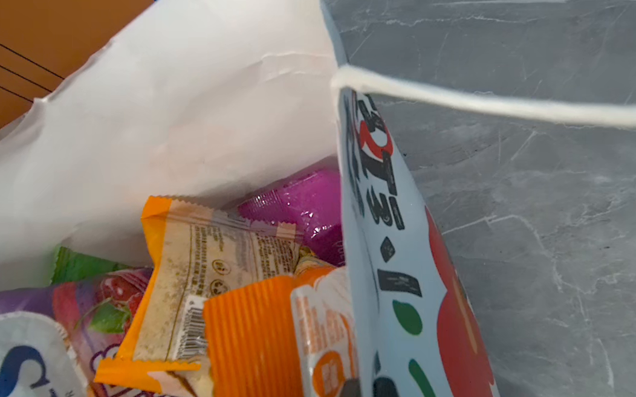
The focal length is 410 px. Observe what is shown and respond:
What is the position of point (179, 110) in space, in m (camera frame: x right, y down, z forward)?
(-0.047, -0.029, 0.147)

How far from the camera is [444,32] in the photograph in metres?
0.372

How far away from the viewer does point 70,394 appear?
141 mm

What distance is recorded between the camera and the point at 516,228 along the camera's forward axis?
0.300 metres

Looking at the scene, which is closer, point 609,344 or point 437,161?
point 609,344

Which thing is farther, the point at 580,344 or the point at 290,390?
the point at 580,344

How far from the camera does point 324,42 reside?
4.75 inches

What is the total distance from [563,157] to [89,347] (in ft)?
1.024

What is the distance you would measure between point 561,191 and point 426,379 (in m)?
0.257

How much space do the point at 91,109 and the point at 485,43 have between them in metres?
0.326

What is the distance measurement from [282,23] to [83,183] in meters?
0.097

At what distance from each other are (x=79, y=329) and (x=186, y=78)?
8.7 cm

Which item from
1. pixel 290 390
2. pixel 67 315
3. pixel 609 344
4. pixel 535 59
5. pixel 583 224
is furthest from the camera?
pixel 535 59

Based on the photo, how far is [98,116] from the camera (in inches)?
5.56

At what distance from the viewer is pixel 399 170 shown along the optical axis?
130mm

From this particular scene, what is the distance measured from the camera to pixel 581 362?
261 millimetres

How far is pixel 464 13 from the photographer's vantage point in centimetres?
36.6

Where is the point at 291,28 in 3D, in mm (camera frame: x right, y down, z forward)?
(-7, -47, 119)

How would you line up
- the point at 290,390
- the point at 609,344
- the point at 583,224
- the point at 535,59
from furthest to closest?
the point at 535,59 > the point at 583,224 > the point at 609,344 > the point at 290,390

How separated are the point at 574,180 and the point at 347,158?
0.886ft

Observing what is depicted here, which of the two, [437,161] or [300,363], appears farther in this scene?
[437,161]

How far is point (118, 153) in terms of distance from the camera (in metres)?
0.157

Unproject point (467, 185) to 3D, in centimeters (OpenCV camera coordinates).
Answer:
(12.5, -1.0, 32.6)
